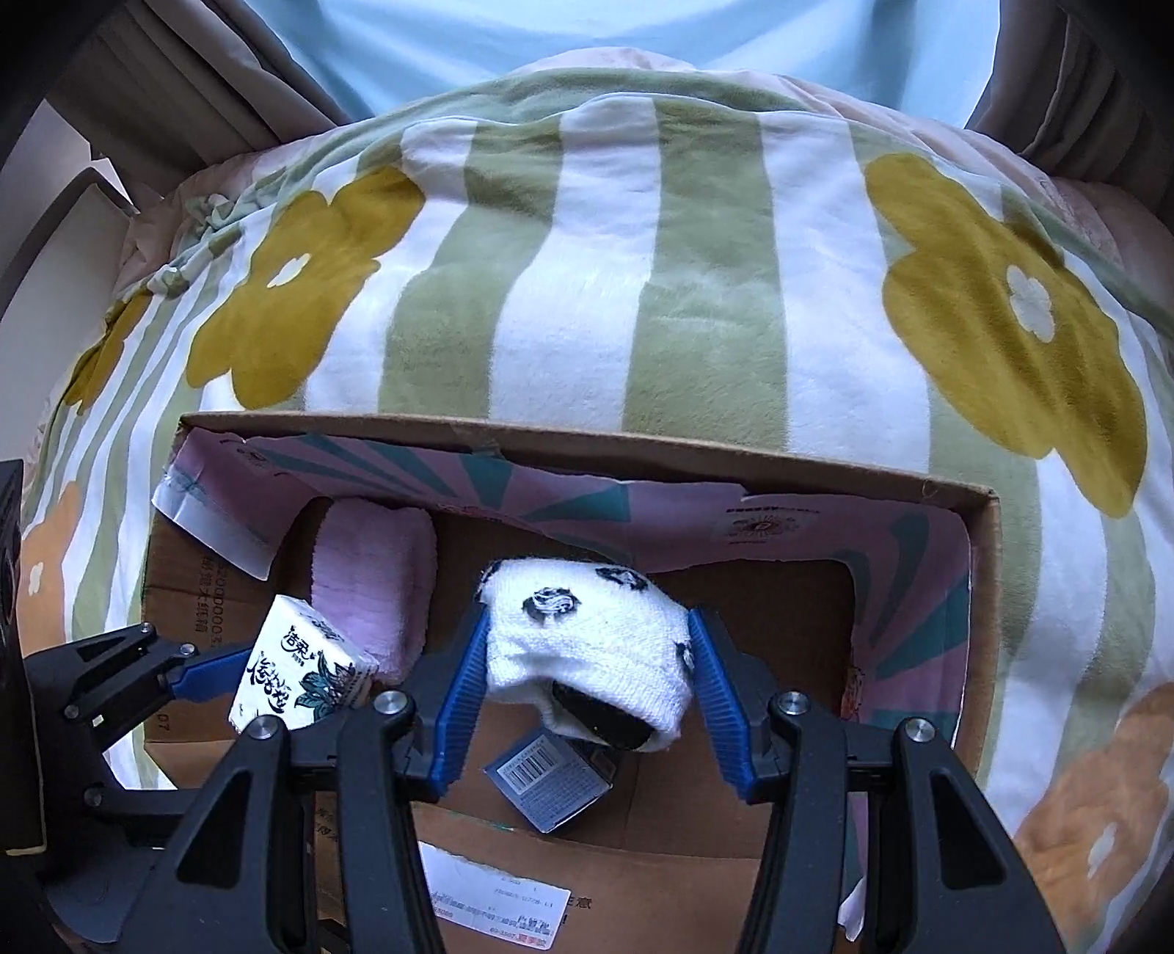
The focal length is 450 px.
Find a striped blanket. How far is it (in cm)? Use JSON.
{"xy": [601, 249], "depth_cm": 23.8}
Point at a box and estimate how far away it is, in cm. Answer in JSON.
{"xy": [658, 866], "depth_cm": 13.7}
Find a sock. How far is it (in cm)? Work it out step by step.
Pixel: (588, 627)
Edge pixels: (489, 631), (687, 669)
Span in pixels = √((687 - 489)² + (669 - 631)²) = 202 px
True span ≈ 5.1 cm
Distance = focal length · true span / span in pixels = 450 · 5.1 / 202 = 11.4 cm
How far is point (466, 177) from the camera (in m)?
0.268
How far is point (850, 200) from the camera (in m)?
0.208
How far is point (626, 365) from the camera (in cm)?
19.3
